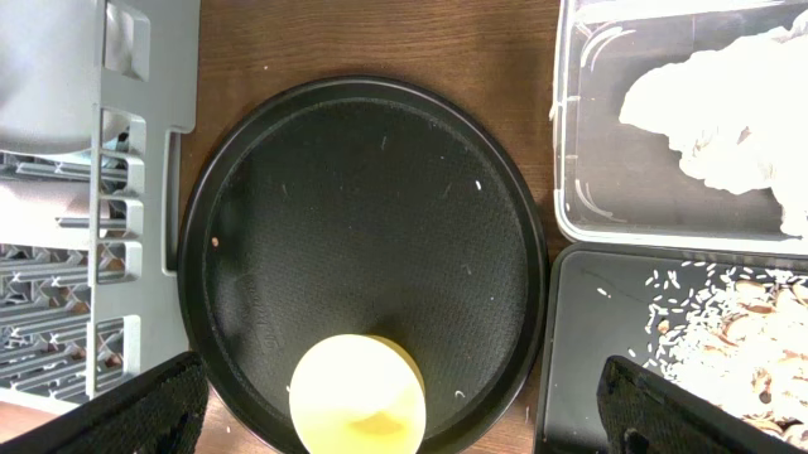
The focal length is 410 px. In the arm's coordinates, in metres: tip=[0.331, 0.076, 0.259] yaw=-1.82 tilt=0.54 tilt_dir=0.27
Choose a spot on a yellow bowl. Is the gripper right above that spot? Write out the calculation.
Yellow bowl: pixel (357, 405)
Where the gripper would land: (490, 276)
Gap right in the image ≈ -0.121 m
Gap up in the image ≈ -0.125 m
Image right, in the arm's axes = (cos(yaw), sin(yaw)) = (cos(-1.82), sin(-1.82)) = (-0.247, -0.969)
Image up, in the arm's axes = (-sin(yaw), cos(yaw)) = (0.969, -0.247)
Move = gap right · image right + gap up · image up = -0.121 · (-0.247, -0.969) + (-0.125) · (0.969, -0.247) = (-0.091, 0.148) m
Target = tip + move = (0.331, 0.076) + (-0.091, 0.148) = (0.240, 0.224) m
Distance to move = √((-0.091)² + 0.148²) = 0.174 m
Lined up (within 0.02 m)? 0.174 ≥ 0.02, so no
